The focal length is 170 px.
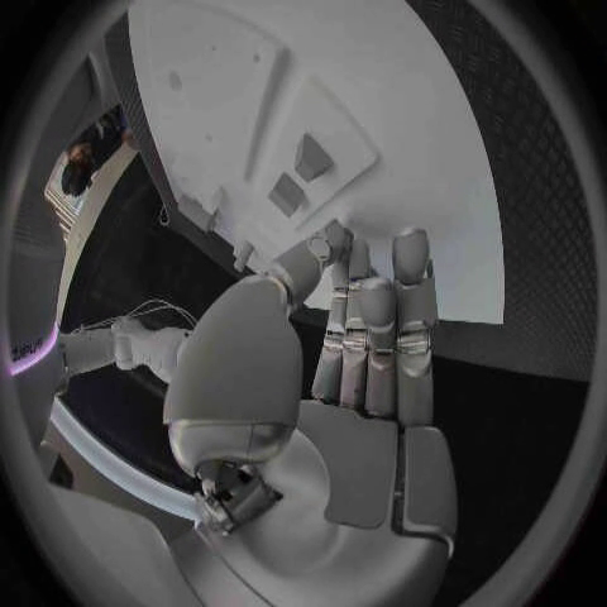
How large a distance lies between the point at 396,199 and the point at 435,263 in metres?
0.060

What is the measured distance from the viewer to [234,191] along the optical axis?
0.569 ft

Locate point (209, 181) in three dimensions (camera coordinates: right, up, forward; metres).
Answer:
(-0.118, 0.120, 0.169)

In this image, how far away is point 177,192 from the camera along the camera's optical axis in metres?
0.253

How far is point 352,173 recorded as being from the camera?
3.48 inches

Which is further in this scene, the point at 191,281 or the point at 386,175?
the point at 191,281

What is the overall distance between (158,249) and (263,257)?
58.86 inches

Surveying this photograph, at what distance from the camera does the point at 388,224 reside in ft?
0.369

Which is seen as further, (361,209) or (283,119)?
(361,209)

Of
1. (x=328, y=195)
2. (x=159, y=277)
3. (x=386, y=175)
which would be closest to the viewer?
(x=386, y=175)

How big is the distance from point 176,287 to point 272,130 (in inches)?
61.67

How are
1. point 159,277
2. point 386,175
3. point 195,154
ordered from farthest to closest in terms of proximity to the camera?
point 159,277 → point 195,154 → point 386,175

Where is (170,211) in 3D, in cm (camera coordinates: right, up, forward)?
(-44.4, 24.0, 42.2)

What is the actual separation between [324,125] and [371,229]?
2.95 inches

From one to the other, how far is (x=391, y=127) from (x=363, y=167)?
0.96 inches

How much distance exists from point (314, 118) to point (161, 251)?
166.0cm

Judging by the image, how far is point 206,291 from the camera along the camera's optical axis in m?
1.292

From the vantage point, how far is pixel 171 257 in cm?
118.3

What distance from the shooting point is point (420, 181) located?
7.5 centimetres

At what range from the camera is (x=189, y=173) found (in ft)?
0.514

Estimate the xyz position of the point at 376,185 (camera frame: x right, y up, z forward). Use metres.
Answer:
(0.045, 0.061, 0.094)

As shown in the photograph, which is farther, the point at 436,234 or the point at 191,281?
the point at 191,281

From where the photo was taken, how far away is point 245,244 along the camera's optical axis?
0.792ft
